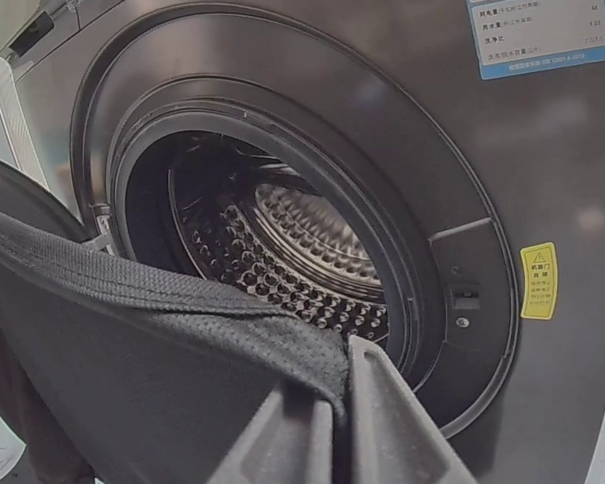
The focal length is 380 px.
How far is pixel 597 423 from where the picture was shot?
247 mm

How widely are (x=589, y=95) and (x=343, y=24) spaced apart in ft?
0.44

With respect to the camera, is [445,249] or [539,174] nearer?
[539,174]

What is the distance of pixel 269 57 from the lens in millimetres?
217

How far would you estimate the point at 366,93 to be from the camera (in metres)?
0.20

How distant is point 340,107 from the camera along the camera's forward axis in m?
0.21

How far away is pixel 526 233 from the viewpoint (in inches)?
7.74

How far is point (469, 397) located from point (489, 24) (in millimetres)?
273

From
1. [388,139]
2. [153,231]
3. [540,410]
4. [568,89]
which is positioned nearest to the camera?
[568,89]

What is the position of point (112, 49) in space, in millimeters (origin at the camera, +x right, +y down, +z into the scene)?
(-168, -156, 278)

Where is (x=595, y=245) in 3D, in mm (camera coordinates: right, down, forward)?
(163, 11, 180)

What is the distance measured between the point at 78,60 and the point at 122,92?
67 millimetres

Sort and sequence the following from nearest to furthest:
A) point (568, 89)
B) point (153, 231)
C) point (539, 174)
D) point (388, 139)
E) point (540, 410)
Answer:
point (568, 89), point (539, 174), point (388, 139), point (540, 410), point (153, 231)

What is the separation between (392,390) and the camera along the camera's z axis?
2.96 inches

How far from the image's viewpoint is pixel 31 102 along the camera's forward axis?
1.283ft

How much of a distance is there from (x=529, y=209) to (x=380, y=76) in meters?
0.11

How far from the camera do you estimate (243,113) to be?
0.25 metres

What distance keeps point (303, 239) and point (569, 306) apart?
0.52 metres

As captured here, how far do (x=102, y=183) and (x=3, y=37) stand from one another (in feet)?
0.77

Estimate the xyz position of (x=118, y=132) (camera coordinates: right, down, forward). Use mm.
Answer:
(-178, -97, 335)

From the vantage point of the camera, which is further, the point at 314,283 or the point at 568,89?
the point at 314,283

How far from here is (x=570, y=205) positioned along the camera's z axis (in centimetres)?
17.6

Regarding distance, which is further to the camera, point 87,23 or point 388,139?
point 87,23
